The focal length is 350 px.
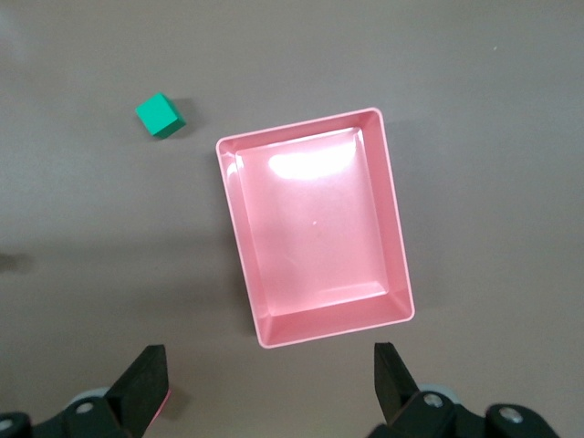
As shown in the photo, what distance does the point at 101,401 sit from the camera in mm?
108

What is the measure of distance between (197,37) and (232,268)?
0.393 metres

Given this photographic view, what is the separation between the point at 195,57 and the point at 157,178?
0.699ft

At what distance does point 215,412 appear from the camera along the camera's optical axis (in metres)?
0.660

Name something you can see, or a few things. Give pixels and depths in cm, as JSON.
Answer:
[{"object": "pink bin", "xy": [315, 229], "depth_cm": 61.8}, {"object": "green cube", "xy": [161, 115], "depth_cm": 54.8}]

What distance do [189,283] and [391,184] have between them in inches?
15.15

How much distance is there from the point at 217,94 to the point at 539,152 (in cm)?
55.9

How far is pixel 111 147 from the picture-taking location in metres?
0.600

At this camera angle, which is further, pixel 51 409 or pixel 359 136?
pixel 51 409

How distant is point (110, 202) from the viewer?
612 mm

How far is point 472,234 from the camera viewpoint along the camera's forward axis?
61.9cm

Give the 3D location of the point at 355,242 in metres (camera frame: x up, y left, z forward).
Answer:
(-0.038, -0.107, 0.621)

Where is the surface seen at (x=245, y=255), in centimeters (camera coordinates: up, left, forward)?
(-5.6, 7.7, 55.5)

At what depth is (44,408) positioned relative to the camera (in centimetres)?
65.9

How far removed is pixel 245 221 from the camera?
0.594 metres

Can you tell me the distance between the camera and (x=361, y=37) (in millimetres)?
579
